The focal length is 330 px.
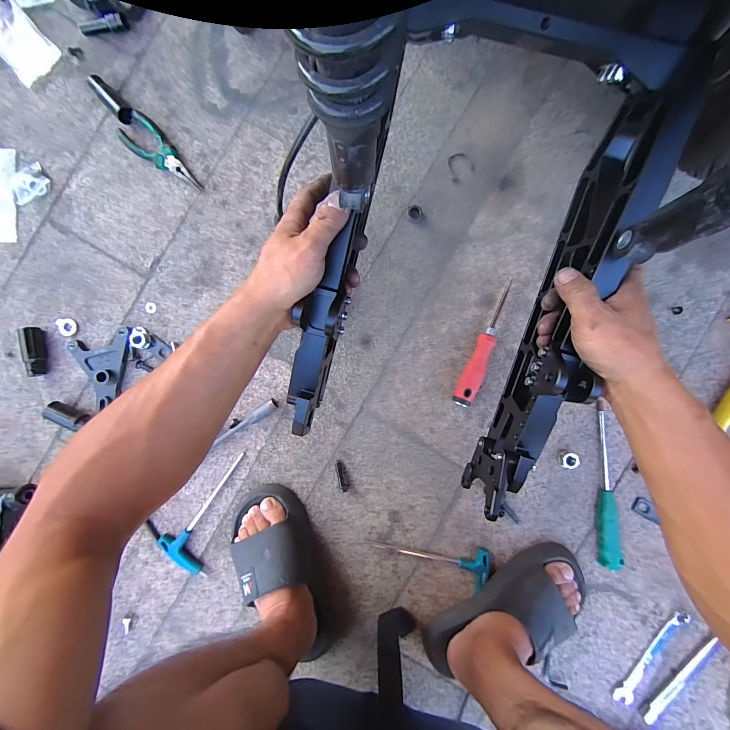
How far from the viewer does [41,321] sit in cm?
52.3

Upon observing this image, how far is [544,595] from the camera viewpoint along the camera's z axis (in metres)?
0.45

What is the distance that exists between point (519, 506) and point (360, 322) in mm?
382

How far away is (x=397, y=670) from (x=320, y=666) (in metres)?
0.18

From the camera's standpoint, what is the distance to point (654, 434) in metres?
0.25

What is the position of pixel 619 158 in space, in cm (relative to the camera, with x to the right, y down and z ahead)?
(23.2, -18.8, 29.8)

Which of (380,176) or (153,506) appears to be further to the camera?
(380,176)

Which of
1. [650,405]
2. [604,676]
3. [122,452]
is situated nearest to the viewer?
[122,452]

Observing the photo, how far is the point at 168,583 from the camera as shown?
0.51 metres

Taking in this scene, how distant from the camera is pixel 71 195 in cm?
52.7

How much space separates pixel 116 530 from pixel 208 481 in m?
0.32

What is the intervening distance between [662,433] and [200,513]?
1.903 feet

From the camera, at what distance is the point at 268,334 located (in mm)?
276

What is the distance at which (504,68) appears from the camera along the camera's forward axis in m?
0.51

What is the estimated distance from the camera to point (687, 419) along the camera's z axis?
0.24 metres

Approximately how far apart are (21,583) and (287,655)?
1.031ft

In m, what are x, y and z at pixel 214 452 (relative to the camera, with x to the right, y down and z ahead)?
(-0.239, 0.138, 0.518)

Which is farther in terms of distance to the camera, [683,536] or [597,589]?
[597,589]

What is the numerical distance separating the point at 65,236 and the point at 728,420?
3.476 feet

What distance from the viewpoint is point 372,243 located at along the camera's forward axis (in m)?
0.52

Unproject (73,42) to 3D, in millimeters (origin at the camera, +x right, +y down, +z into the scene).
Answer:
(-470, -519, 526)

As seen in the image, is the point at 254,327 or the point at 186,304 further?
the point at 186,304

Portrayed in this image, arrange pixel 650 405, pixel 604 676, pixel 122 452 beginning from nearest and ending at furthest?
pixel 122 452, pixel 650 405, pixel 604 676
